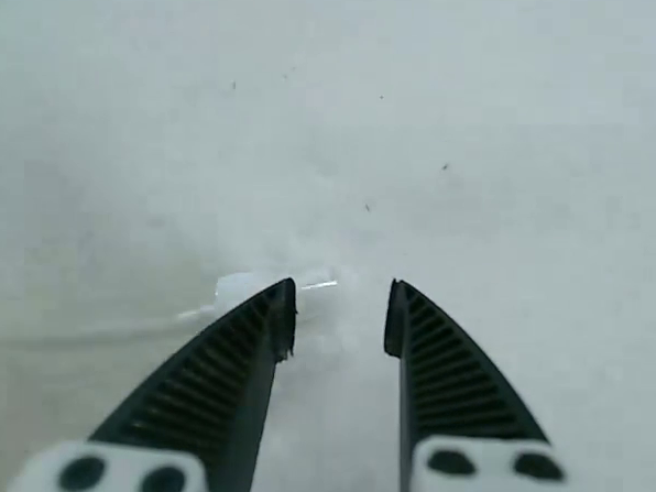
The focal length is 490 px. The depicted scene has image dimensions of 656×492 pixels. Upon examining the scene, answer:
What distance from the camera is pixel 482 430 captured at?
8.5 cm

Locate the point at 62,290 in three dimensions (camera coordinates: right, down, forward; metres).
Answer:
(-0.106, 0.018, 0.200)

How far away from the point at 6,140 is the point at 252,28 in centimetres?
10.6

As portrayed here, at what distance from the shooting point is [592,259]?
0.585ft

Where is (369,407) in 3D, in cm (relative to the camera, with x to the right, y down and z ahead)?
(1.6, 6.3, 19.2)

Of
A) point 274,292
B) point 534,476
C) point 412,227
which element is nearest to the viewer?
point 534,476

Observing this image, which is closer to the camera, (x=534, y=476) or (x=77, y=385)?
(x=534, y=476)

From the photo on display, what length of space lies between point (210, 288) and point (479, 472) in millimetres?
139

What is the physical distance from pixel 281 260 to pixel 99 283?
0.07 metres

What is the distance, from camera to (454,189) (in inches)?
7.06

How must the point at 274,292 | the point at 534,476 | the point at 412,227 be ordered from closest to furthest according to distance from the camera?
the point at 534,476, the point at 274,292, the point at 412,227

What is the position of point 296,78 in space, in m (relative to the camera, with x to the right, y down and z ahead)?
(-0.011, -0.061, 0.180)

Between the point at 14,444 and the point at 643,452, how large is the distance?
254 mm

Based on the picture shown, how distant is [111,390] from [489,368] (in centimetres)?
16.2

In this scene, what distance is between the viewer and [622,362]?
0.18m

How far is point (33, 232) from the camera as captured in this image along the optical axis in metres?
0.20

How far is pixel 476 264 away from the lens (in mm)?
181

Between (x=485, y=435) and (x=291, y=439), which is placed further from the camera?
(x=291, y=439)

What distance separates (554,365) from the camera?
0.602 ft

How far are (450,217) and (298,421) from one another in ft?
0.32

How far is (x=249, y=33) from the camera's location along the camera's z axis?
0.18 m

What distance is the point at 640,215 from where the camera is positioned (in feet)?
0.58

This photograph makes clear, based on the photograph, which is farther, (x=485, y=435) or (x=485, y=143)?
(x=485, y=143)
